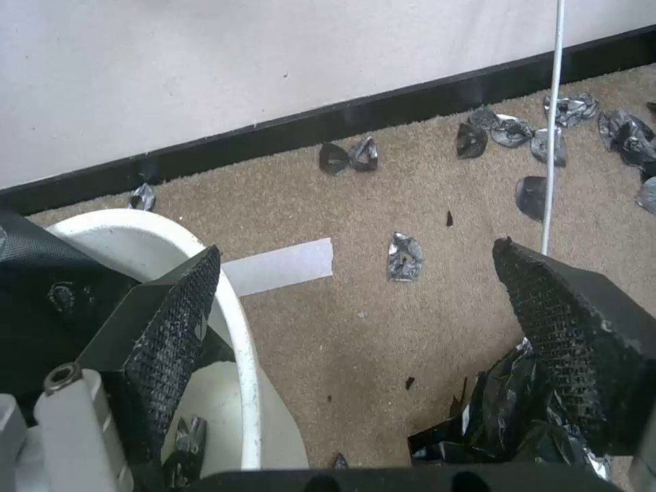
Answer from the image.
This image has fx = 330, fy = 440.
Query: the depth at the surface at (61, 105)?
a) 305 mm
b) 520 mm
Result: b)
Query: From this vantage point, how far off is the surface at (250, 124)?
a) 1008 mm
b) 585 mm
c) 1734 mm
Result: b)
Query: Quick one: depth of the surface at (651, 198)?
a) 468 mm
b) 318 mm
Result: a)
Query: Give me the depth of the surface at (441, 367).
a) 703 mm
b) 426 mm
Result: b)
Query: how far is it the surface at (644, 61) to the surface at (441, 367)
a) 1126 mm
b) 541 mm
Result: b)
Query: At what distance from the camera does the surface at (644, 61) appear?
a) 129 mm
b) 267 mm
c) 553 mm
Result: c)
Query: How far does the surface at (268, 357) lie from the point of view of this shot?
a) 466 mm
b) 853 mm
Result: a)
